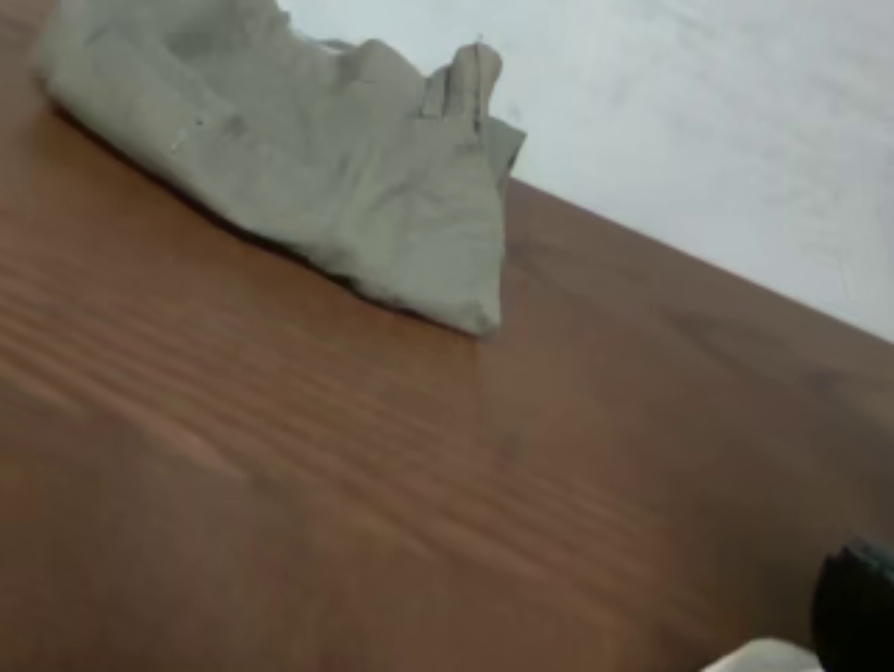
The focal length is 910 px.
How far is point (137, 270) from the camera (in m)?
0.398
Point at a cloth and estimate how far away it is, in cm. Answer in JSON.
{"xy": [348, 154], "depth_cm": 46.2}
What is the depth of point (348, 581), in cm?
30.6
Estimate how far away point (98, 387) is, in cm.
33.5
